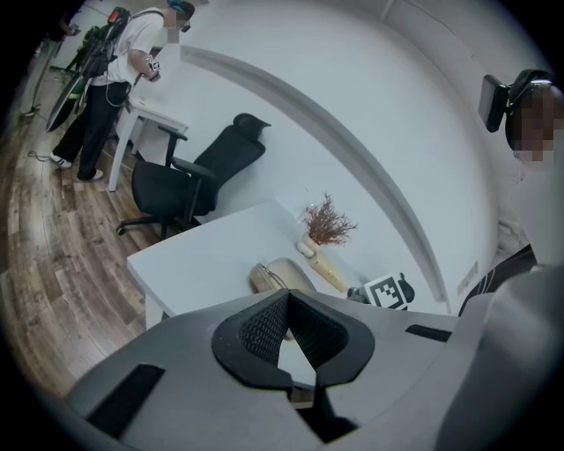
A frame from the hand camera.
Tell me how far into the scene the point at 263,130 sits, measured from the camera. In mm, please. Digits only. 925
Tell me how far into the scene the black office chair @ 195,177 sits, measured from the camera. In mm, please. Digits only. 573
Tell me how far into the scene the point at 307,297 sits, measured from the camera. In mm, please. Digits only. 94
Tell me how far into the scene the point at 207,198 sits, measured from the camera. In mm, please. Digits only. 857
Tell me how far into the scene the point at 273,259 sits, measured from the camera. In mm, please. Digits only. 399
